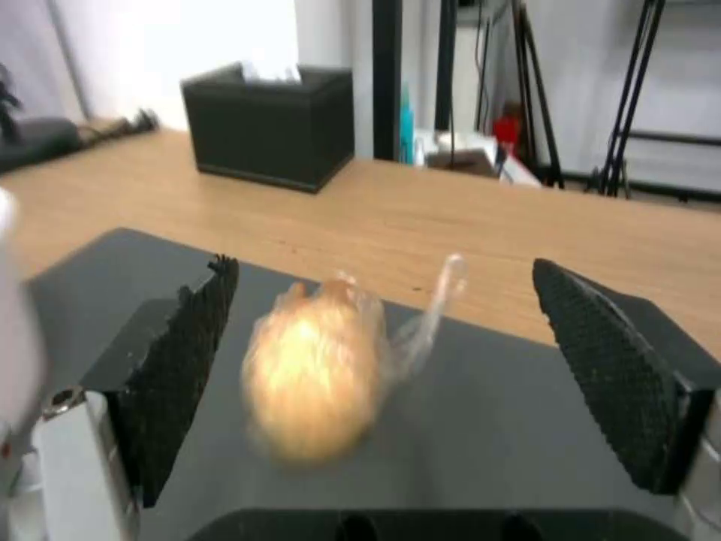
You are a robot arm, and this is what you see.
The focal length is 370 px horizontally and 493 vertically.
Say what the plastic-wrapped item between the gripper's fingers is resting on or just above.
The plastic-wrapped item is on or just above a dark grey mat.
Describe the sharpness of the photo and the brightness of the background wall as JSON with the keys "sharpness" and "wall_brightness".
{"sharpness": "somewhat blurry", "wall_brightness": "bright, overexposed in places"}
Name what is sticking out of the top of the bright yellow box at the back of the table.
The box at the back of the table is black, not yellow, and what looks like a white tissue is sticking out of its top.
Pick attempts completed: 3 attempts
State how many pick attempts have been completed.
3 pick attempts have been completed.
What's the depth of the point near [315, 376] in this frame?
Approx. 0.188 m.
